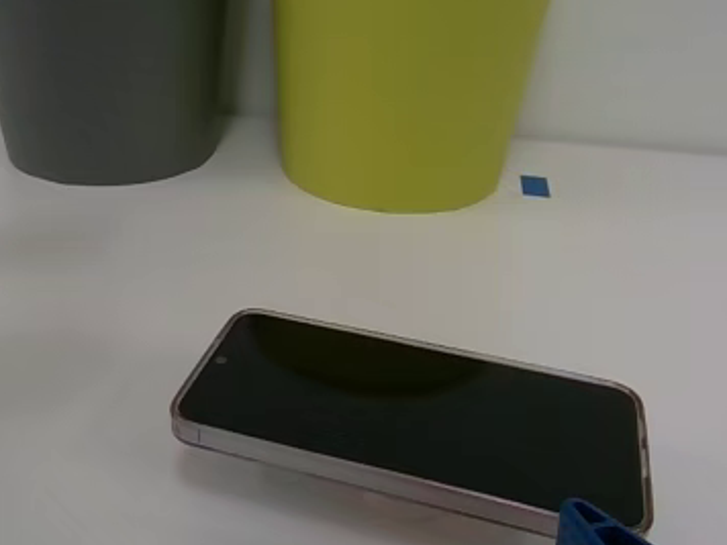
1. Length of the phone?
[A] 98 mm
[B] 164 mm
[B] 164 mm
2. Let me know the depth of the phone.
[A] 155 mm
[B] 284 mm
[B] 284 mm
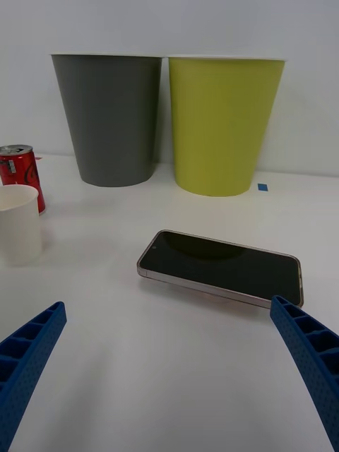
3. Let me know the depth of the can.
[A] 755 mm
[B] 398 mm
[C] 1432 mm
[B] 398 mm
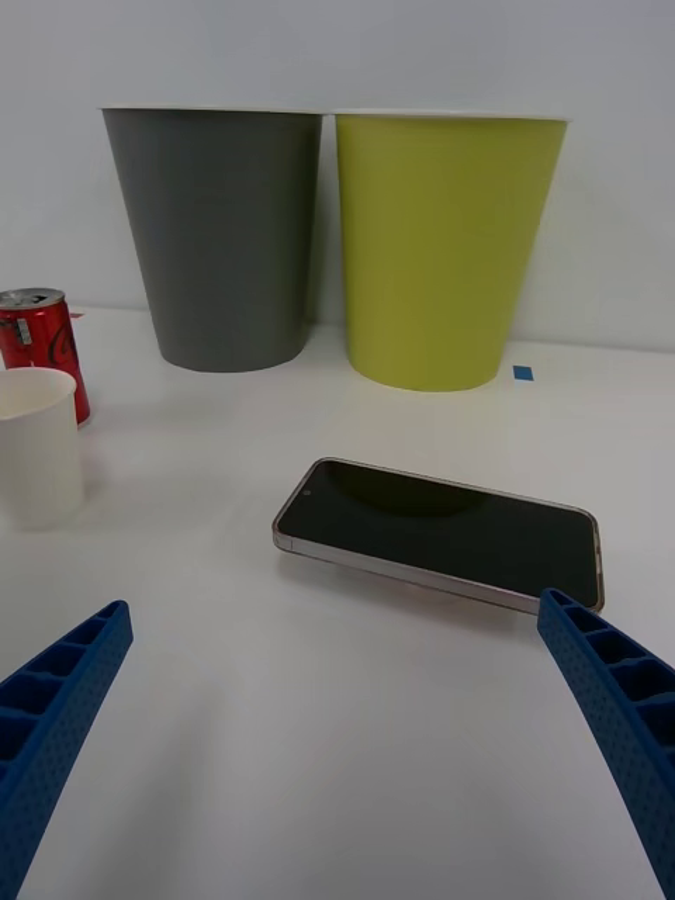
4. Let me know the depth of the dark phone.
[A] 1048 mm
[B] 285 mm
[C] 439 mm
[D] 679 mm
[B] 285 mm
